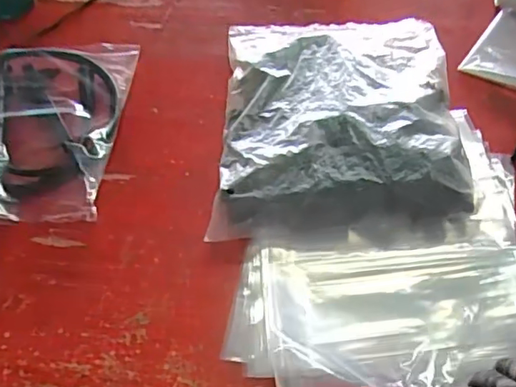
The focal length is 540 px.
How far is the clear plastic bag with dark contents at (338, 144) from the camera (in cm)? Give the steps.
Edges: (219, 161), (468, 161)
Physical size ≈ 31.1 cm
Size in the image = 468 − 219 = 249 px
Distance = focal length × physical size / size in the image = 540 × 31.1 / 249 = 67.4 cm
